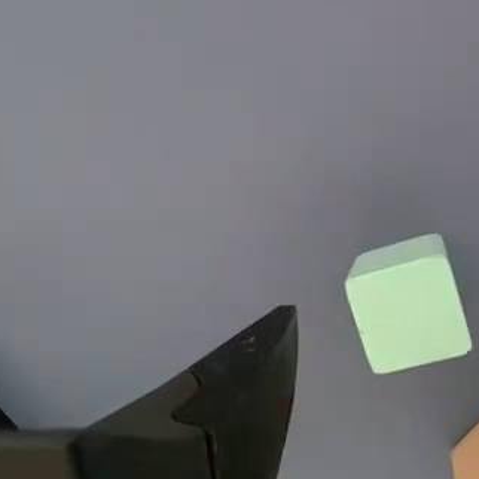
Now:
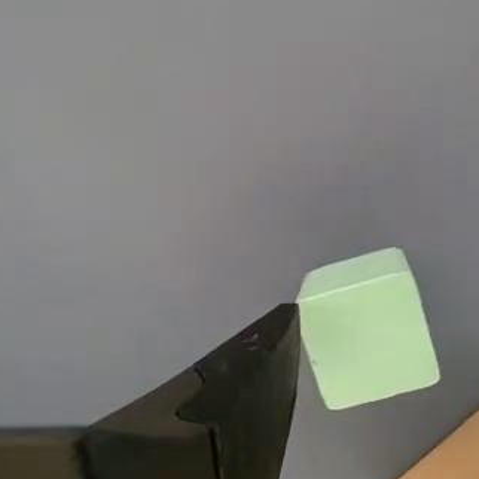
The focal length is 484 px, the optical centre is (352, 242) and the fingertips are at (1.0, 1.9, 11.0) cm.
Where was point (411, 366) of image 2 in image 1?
[444, 338]
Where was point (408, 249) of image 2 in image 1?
[446, 235]
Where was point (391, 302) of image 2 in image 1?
[428, 283]
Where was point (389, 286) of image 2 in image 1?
[426, 268]
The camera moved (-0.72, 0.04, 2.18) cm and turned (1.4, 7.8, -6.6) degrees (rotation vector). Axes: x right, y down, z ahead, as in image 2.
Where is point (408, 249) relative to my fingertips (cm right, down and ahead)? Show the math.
In image 1: (446, 235)
Lens distortion: small
With the camera's turn undone = (446, 235) rotated by (-1.4, -7.8, 6.6) degrees = (379, 254)
Disparity in x = 379 - 408 = -29 px
Pixels from centre = 379 - 352 = 27 px
Depth = (focal length × move right - pixels from centre × move ahead) / disparity = (484 × (-0.72) - 27 × 2.18) / (-29) = (-348.48 - 58.86) / (-29) = -407.34 / (-29) = 14.0 cm
Right of the camera = (x - centre x) × depth / focal length = (408 - 352) × 14.0 / 484 = 1.6 cm
Down from the camera = (y - centre y) × depth / focal length = (249 - 242) × 14.0 / 484 = 0.2 cm
From the fingertips = (right, down, depth) - fingertips = (1.6, 0.2, 14.0) - (1.0, 1.9, 11.0) = (0.6, -1.7, 3.0) cm
Between the fingers? no
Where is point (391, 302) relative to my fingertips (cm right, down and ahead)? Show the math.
In image 1: (428, 283)
Lens distortion: small
With the camera's turn undone = (428, 283) rotated by (-1.4, -7.8, 6.6) degrees = (356, 299)
Disparity in x = 356 - 391 = -35 px
Pixels from centre = 356 - 352 = 4 px
Depth = (focal length × move right - pixels from centre × move ahead) / disparity = (484 × (-0.72) - 4 × 2.18) / (-35) = (-348.48 - 8.72) / (-35) = -357.2 / (-35) = 10.2 cm
Right of the camera = (x - centre x) × depth / focal length = (391 - 352) × 10.2 / 484 = 0.8 cm
Down from the camera = (y - centre y) × depth / focal length = (302 - 242) × 10.2 / 484 = 1.3 cm
From the fingertips = (right, down, depth) - fingertips = (0.8, 1.3, 10.2) - (1.0, 1.9, 11.0) = (-0.2, -0.6, -0.8) cm
Between the fingers? yes
